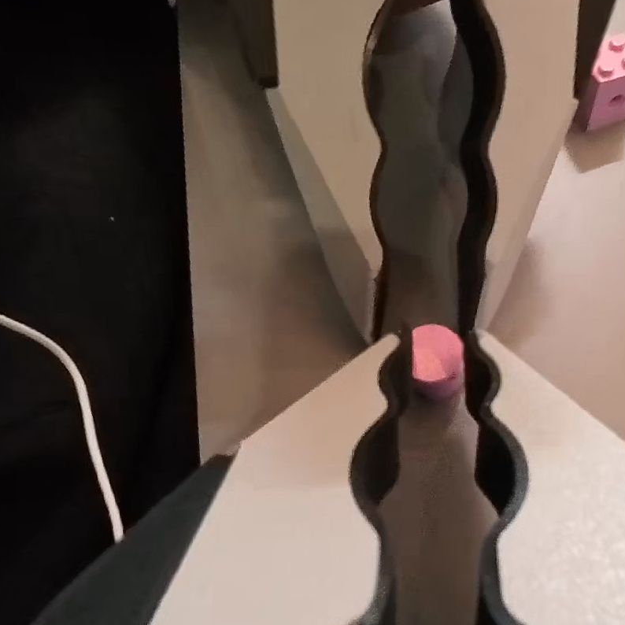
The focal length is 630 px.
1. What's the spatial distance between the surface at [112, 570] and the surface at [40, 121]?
My estimate is 162 mm.
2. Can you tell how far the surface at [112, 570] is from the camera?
It's about 79 mm away.
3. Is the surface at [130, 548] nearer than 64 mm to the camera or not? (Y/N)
N
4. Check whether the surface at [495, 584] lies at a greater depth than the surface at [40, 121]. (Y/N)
N
